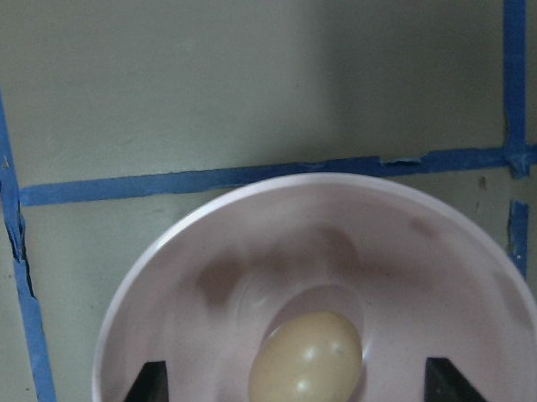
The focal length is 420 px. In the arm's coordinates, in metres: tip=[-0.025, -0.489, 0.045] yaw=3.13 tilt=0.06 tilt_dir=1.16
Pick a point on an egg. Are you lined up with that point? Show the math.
Egg: at (305, 373)
Where the gripper would land: (291, 356)
Error right in the picture ≈ 0.005 m
Error up in the picture ≈ -0.006 m
Picture right, in the arm's axes = (cos(yaw), sin(yaw)) = (cos(3.13), sin(3.13)) = (-1.000, 0.012)
Picture up, in the arm's axes = (-sin(yaw), cos(yaw)) = (-0.012, -1.000)
Move = error right · picture right + error up · picture up = 0.005 · (-1.000, 0.012) + (-0.006) · (-0.012, -1.000) = (-0.005, 0.006) m
Goal = tip + move = (-0.025, -0.489) + (-0.005, 0.006) = (-0.030, -0.483) m
Distance to move = √((-0.005)² + 0.006²) = 0.008 m
Lined up (within 0.02 m)? 0.008 < 0.02, so yes
